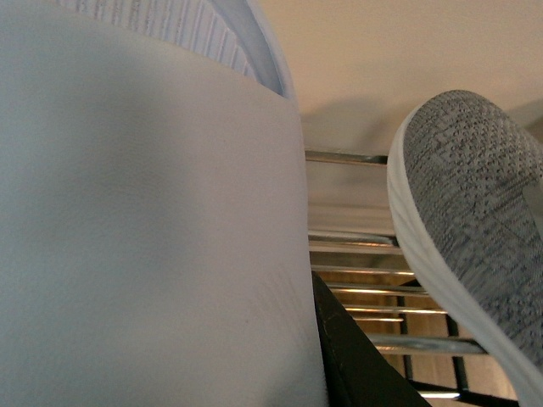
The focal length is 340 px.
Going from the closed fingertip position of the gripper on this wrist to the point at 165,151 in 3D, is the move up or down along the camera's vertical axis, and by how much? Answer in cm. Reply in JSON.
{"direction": "up", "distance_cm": 3.3}

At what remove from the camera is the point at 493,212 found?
15.8 centimetres

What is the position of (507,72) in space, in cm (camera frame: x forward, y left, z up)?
(22.1, -15.6, 8.9)

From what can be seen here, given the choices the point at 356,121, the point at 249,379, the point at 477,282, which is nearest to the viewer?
the point at 249,379

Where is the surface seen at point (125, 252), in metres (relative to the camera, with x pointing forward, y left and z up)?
(0.057, 0.025, -0.008)

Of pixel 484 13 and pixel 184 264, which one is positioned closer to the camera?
pixel 184 264

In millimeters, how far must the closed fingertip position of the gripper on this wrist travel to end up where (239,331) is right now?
41

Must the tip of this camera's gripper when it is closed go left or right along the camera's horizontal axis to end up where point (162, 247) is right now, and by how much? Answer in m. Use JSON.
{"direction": "left", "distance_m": 0.027}

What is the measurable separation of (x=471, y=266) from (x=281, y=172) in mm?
128

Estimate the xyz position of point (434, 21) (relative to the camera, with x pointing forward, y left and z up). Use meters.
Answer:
(0.190, -0.092, 0.105)

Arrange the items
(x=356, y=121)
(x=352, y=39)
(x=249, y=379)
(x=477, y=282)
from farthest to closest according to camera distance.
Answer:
1. (x=356, y=121)
2. (x=352, y=39)
3. (x=477, y=282)
4. (x=249, y=379)

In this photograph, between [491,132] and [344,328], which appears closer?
[344,328]

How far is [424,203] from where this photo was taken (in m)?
0.174

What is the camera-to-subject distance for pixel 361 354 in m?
0.067

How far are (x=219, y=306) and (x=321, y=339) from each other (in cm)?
2.4

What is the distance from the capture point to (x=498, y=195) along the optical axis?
159 mm

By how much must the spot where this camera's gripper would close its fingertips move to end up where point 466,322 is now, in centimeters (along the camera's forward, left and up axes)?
(6.7, -8.9, -3.5)

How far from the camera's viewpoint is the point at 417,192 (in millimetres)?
178

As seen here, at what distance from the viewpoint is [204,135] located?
2.61 inches

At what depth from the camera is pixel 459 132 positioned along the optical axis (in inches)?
6.87

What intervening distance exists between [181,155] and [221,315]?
31 millimetres

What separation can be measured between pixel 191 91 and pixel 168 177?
0.72 inches

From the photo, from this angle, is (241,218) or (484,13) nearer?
(241,218)

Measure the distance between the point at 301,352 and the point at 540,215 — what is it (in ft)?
0.484

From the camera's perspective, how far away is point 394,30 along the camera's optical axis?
0.195 meters

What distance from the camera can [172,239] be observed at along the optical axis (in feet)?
0.198

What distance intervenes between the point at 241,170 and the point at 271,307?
0.092 ft
